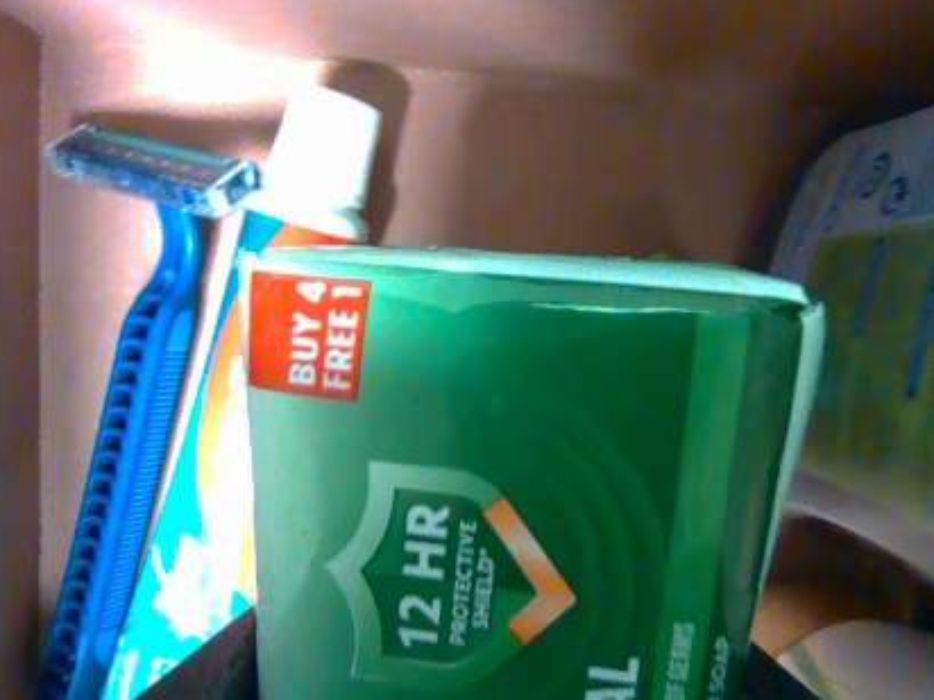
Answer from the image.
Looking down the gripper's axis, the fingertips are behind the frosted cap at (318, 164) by 2.3in.
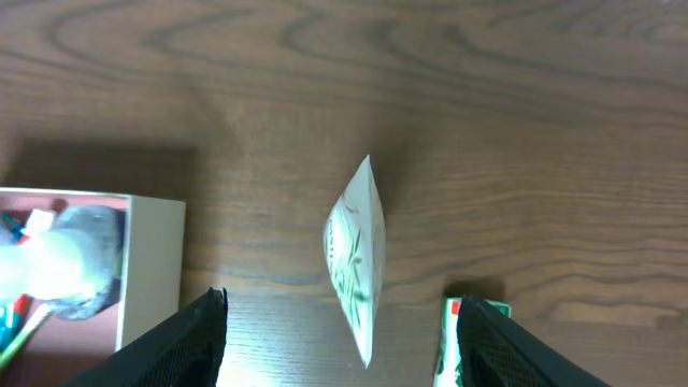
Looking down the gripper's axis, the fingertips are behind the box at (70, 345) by 6.3in.
